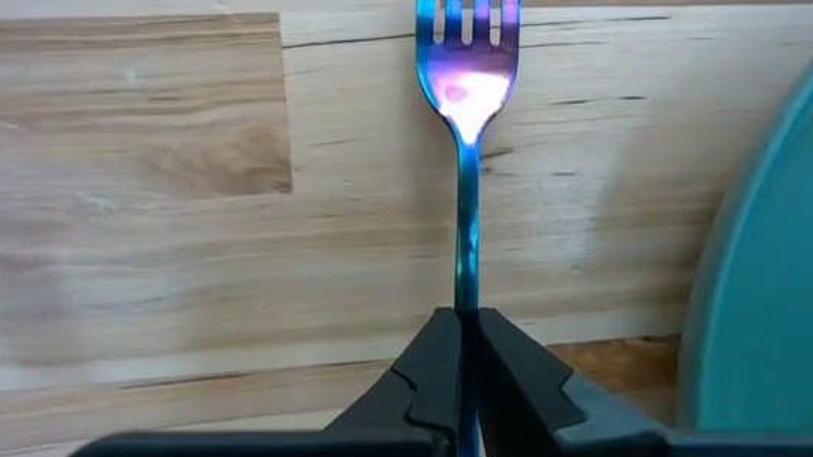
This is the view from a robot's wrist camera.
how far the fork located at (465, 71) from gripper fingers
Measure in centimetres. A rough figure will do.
I estimate 6 cm.
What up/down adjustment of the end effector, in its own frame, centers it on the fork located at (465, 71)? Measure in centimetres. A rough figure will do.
It's 6 cm up.
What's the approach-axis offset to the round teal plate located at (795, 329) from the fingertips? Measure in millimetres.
Estimated 19 mm.
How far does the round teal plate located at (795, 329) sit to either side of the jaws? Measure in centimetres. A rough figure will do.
9 cm right, more or less.
